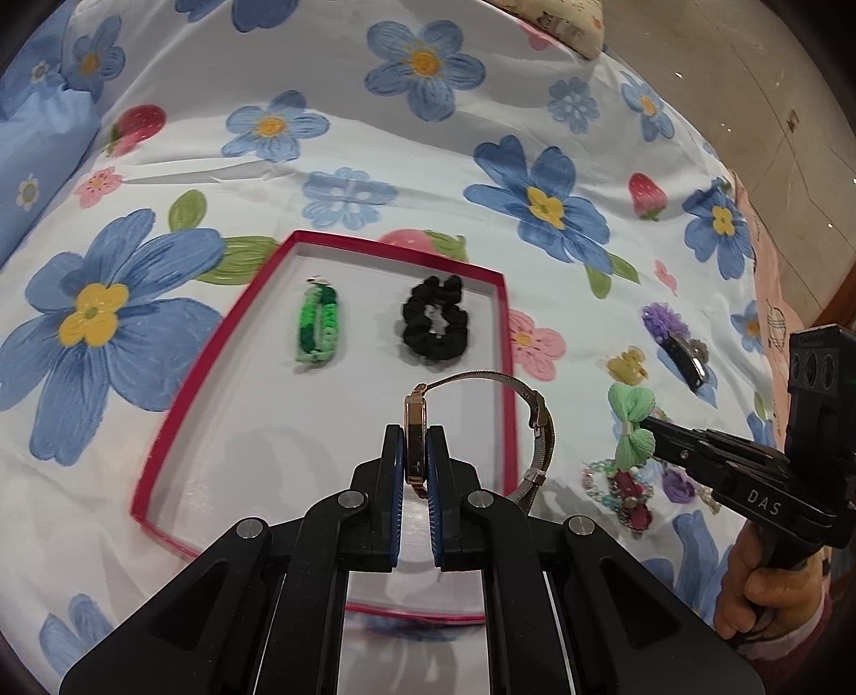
The true width of the black scrunchie near <426, 344> is 5.3 cm.
The black scrunchie near <426, 344> sits 25.1 cm from the camera.
The 3D distance between the black scrunchie near <426, 344> and the flowered bedsheet near <420, 124> comes to 35.1 cm.
Of the pair the red-rimmed white tray near <262, 435> and the flowered bedsheet near <420, 124>, the one farther out is the flowered bedsheet.
